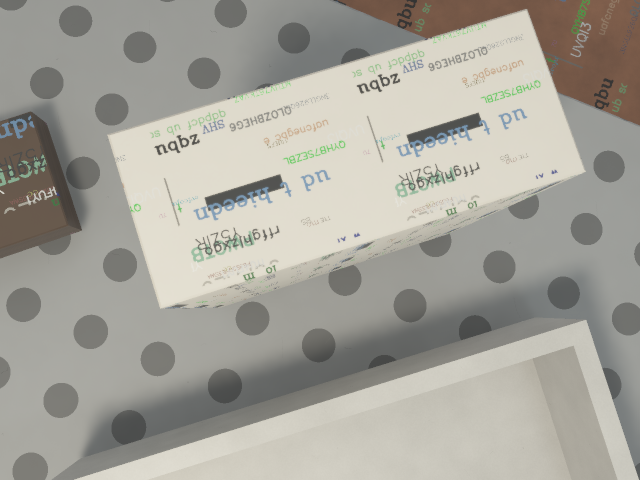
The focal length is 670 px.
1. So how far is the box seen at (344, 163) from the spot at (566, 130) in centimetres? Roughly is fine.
8 cm
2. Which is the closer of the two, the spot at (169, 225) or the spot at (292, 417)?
the spot at (169, 225)
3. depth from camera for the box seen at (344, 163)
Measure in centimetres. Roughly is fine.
23 cm
